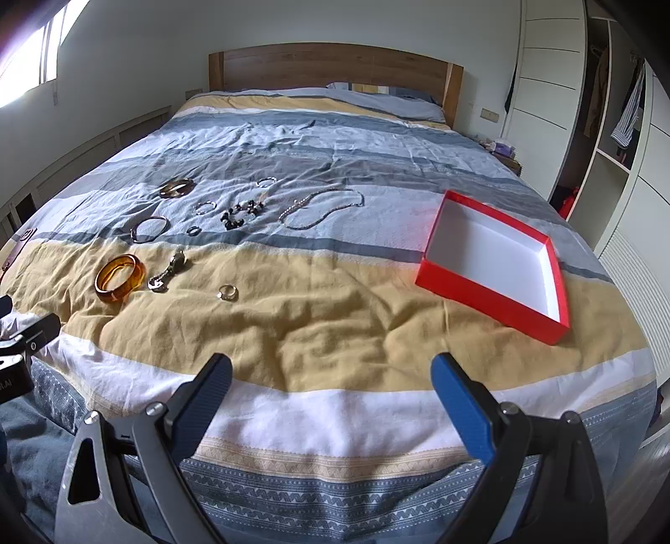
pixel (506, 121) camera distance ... 141.2 cm
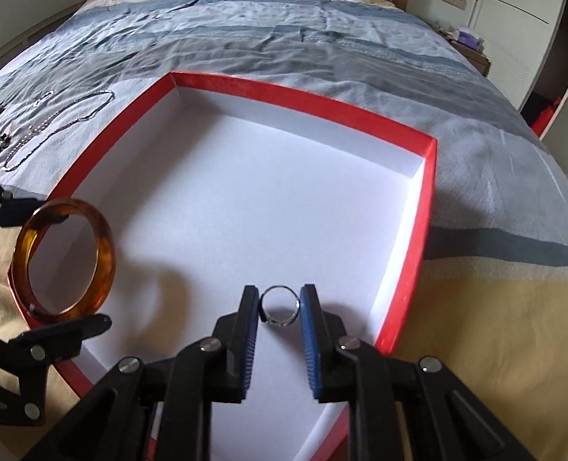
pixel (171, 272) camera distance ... 13.7 cm
